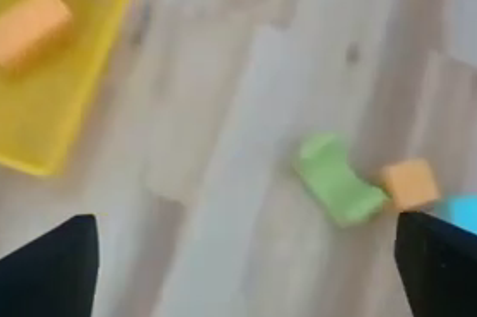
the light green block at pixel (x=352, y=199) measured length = 6.4 centimetres.
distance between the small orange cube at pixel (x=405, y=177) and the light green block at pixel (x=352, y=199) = 3.8 centimetres.
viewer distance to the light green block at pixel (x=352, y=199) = 36.3 centimetres.
